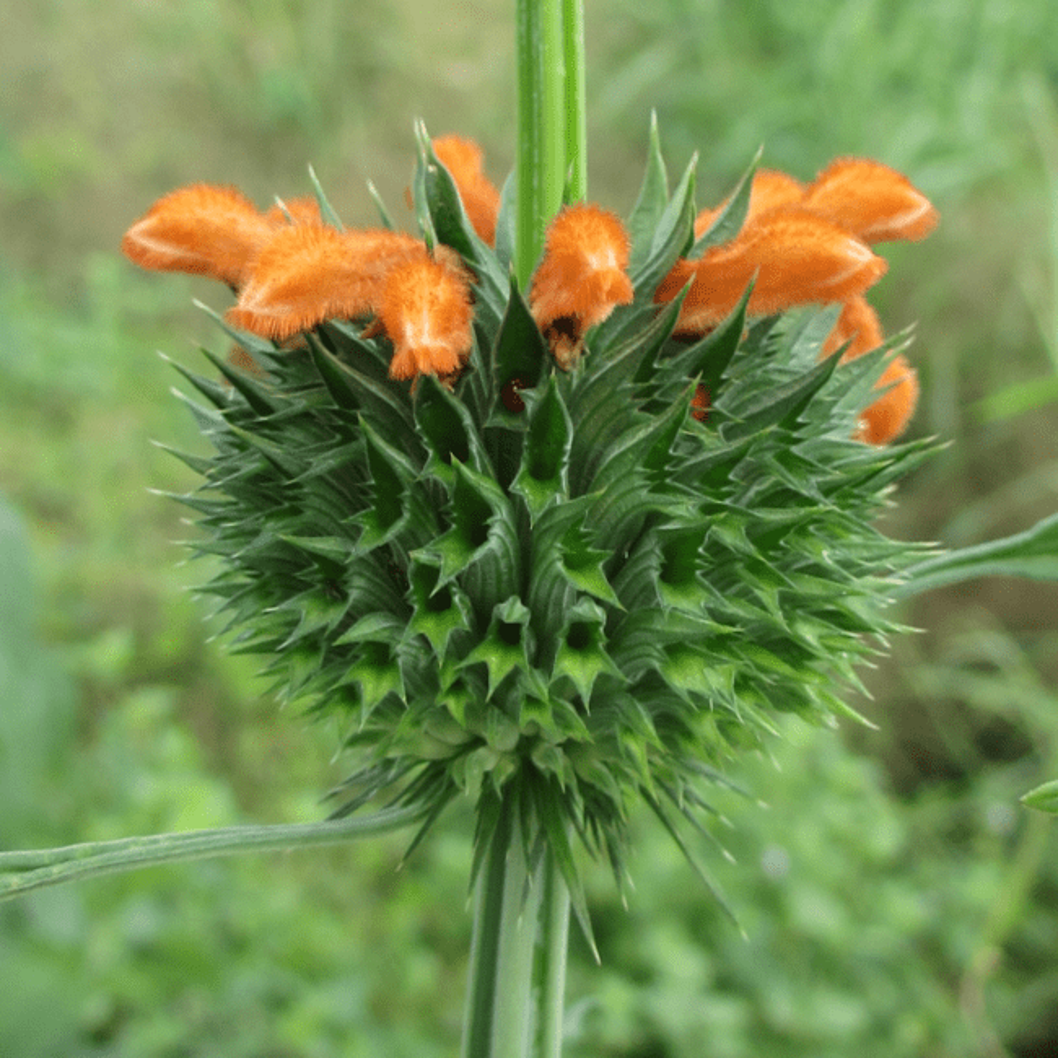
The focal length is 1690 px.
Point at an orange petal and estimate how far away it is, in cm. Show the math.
Position in the image: (775, 266)
Opposite edges: (655, 295), (870, 248)
Size in the image = √((870 − 655)² + (295 − 248)²) = 220 px
True size ≈ 1.6 cm
Distance = focal length × true size ÷ size in the image = 1690 × 1.6 ÷ 220 = 12.3 cm
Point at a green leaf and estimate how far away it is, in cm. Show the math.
Position in the image: (648, 201)
Opposite edges: (633, 274), (656, 111)
Size in the image = √((656 − 633)² + (274 − 111)²) = 165 px
True size ≈ 1.3 cm
Distance = focal length × true size ÷ size in the image = 1690 × 1.3 ÷ 165 = 13.3 cm
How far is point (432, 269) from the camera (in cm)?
11.7
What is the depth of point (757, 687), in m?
0.124
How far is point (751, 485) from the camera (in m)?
0.121
